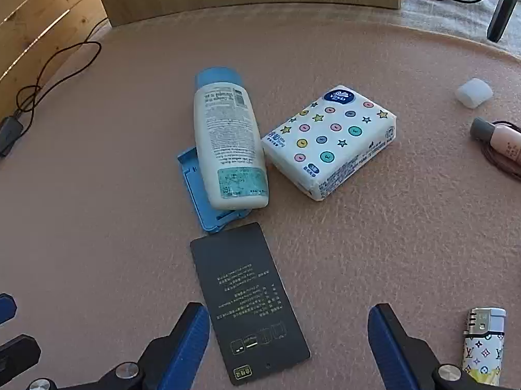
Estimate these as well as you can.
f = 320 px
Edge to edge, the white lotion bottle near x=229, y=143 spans 4.6 centimetres.
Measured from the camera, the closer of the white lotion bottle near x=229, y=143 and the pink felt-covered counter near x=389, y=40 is the white lotion bottle.
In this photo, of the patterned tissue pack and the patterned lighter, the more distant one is the patterned tissue pack.
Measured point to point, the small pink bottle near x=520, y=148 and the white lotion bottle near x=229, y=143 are 19.6 centimetres apart.
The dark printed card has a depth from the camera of 18.3 centimetres.
